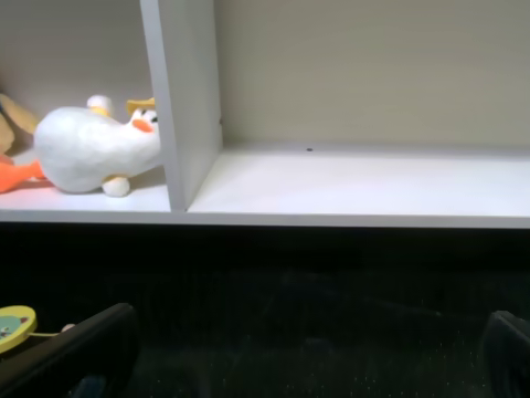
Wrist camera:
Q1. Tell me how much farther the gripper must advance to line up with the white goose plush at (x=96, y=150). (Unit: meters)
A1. 0.228 m

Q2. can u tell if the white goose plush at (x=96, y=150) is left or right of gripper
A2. left

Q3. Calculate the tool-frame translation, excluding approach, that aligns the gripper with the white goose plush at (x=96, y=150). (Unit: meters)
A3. left: 0.197 m and down: 0.038 m

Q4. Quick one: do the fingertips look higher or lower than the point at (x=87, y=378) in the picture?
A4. higher

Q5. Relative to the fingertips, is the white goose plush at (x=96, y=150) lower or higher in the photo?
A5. higher

